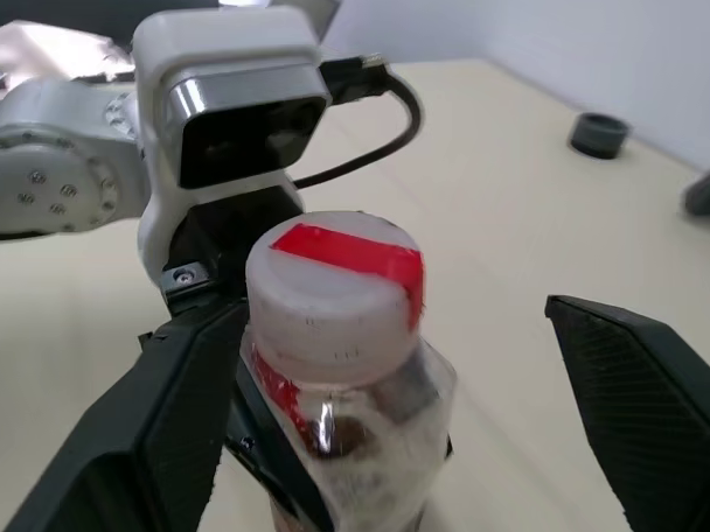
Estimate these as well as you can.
**Question:** Looking at this photo, what's the depth of the red-and-white cap at <336, 294>, in mm? Use a full sentence.
**Answer:** Seen from the camera, the red-and-white cap at <336, 294> lies at a depth of 97 millimetres.

**Question:** Looking at this photo, what's the depth of the spot at <282, 50>, in mm? Use a full sentence.
**Answer:** Seen from the camera, the spot at <282, 50> lies at a depth of 122 millimetres.

**Question:** Looking at this photo, what's the depth of the spot at <265, 74>, in mm? Use a full sentence.
**Answer:** Seen from the camera, the spot at <265, 74> lies at a depth of 121 millimetres.

**Question:** Looking at this photo, what's the depth of the spot at <51, 118>, in mm? Use a full sentence.
**Answer:** Seen from the camera, the spot at <51, 118> lies at a depth of 177 millimetres.

**Question:** Looking at this photo, what's the depth of the spot at <171, 175>, in mm? Use a full sentence.
**Answer:** Seen from the camera, the spot at <171, 175> lies at a depth of 152 millimetres.

